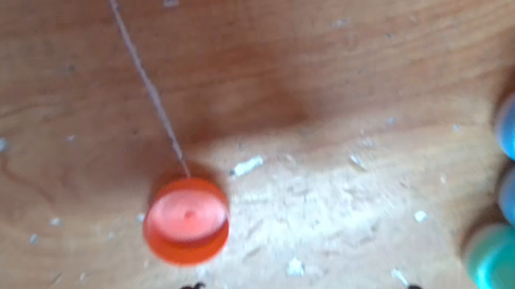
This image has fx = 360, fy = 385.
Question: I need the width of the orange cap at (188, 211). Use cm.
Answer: 2.6 cm

